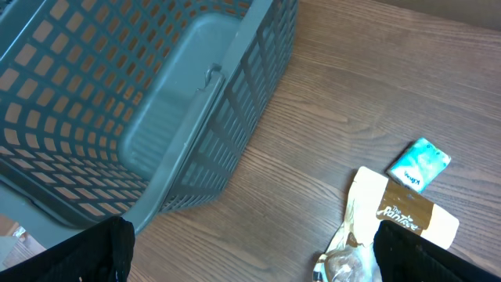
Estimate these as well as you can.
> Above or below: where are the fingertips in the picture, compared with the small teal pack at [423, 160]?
In the picture, the fingertips are below the small teal pack at [423, 160].
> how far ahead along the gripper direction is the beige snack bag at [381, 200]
215 millimeters.
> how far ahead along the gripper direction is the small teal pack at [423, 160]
256 millimeters.
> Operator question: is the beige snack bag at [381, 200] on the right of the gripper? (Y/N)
Y
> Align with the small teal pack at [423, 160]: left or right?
Right, as far as I can tell.
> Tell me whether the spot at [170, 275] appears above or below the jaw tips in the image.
In the image, the spot at [170, 275] is below the jaw tips.
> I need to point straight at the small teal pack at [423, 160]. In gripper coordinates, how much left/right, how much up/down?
It's 258 millimeters right and 120 millimeters down in the gripper's frame.
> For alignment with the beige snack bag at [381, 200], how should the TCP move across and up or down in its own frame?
In the tool frame, pointing the fingers straight at the beige snack bag at [381, 200] calls for a shift of 185 millimeters right and 161 millimeters down.
